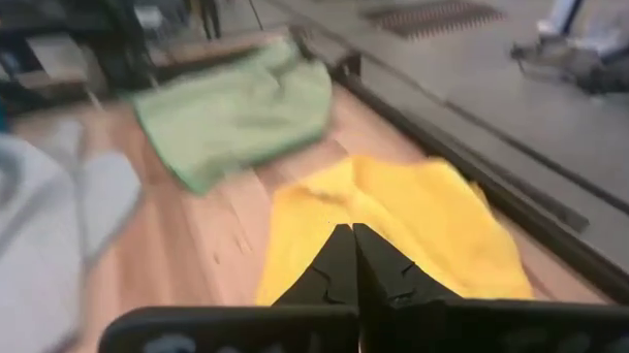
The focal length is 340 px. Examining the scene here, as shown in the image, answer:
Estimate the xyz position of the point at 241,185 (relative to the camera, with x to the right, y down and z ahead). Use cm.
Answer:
(-9.4, 1.1, 42.8)

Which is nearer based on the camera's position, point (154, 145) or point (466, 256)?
point (466, 256)

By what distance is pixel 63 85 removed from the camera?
2.027 feet

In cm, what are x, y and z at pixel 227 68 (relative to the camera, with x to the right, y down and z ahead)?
(-17.8, -22.2, 68.9)

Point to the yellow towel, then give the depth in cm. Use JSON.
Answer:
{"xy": [416, 219], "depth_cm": 37.7}

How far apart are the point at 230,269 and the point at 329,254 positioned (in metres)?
0.275

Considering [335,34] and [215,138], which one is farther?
[335,34]

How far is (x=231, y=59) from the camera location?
70.7 cm

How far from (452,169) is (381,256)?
341 millimetres

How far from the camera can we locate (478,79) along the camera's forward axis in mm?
2500

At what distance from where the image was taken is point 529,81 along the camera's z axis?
8.105 feet

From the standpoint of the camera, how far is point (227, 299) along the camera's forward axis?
30.8 cm

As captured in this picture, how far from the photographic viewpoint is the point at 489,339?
0.036m

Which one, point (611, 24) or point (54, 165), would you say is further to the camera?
point (611, 24)

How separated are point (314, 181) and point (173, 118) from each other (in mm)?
289

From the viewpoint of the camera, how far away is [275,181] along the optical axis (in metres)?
0.432

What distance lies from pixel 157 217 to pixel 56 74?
0.476 metres

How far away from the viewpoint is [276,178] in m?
0.437
